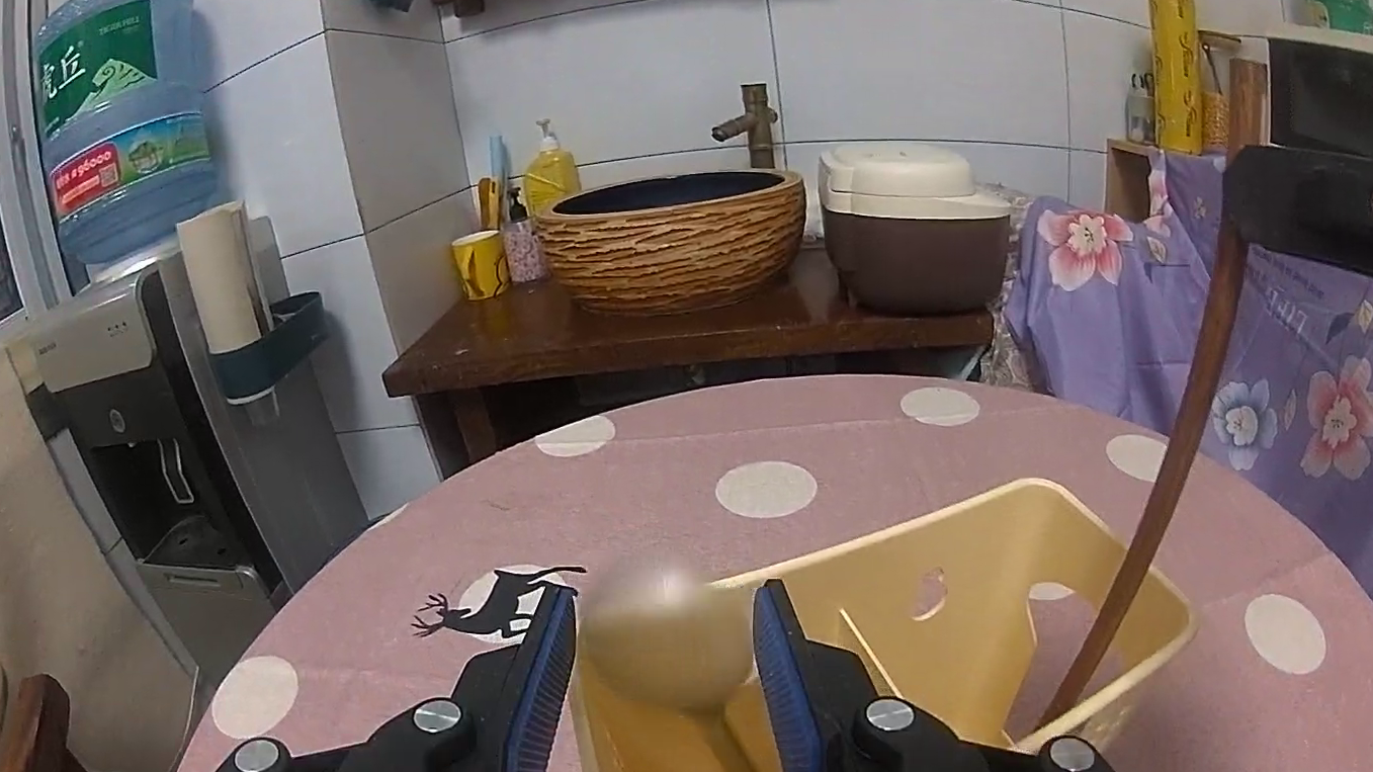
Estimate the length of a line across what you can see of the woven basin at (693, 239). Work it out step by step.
True size ≈ 33.6 cm
Edge pixels: (548, 257), (802, 230)
Size in the image = sqrt((802 - 548)^2 + (257 - 230)^2) = 255 px
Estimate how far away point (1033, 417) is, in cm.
46.7
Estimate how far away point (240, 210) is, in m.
0.554
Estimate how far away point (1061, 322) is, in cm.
64.0
